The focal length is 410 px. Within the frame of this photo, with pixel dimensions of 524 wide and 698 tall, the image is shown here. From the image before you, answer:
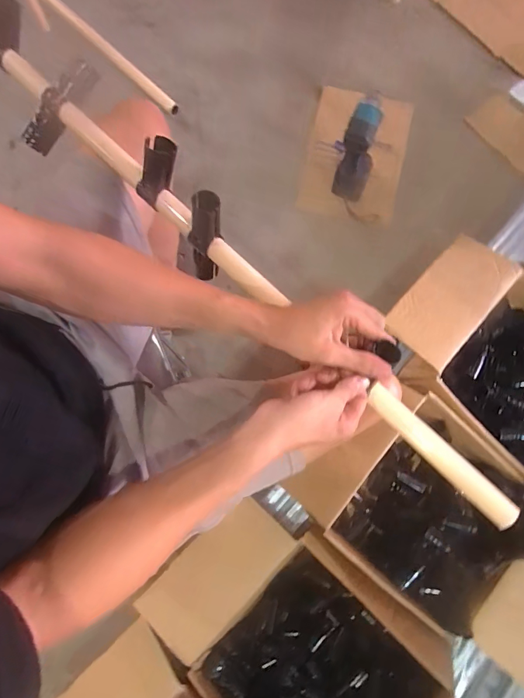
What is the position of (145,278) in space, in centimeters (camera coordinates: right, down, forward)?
(-11.2, -6.7, 40.7)

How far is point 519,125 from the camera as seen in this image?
3.825ft

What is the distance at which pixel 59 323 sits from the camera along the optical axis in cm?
49.4

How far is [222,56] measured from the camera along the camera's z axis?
1.19m

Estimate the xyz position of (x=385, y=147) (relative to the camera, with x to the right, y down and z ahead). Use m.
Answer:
(0.347, -0.557, 1.137)

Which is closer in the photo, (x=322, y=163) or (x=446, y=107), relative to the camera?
(x=322, y=163)

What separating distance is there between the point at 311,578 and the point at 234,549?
160 mm

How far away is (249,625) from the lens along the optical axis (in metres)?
0.69

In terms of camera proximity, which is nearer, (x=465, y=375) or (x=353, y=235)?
(x=465, y=375)

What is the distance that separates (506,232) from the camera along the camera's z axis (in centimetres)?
87.0

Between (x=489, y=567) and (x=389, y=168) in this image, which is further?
(x=389, y=168)

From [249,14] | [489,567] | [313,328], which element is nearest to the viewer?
[313,328]

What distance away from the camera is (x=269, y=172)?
3.698ft

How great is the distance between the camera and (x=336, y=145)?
1101 millimetres

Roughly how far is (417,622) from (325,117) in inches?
47.05

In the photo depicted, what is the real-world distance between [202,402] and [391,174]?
95.1 centimetres

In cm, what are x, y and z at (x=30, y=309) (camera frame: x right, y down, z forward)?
(-26.3, -4.3, 48.6)

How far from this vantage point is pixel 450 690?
0.54m

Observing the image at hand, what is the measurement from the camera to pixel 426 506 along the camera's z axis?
70.4 cm

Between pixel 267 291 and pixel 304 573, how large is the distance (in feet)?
1.74

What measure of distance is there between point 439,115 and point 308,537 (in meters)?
1.27

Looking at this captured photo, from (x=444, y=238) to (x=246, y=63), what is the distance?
74.5cm

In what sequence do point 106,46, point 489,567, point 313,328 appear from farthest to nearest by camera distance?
1. point 106,46
2. point 489,567
3. point 313,328
